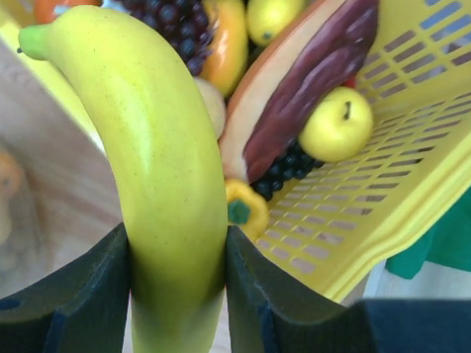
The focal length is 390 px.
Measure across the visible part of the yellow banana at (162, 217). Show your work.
Real size ≈ 13.5 cm
Endpoints: (86, 5), (210, 348)
Apparent size = √((210 − 86)² + (348 − 5)²) = 365 px
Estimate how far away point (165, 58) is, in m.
0.120
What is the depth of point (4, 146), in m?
0.466
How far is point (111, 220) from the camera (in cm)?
47.4
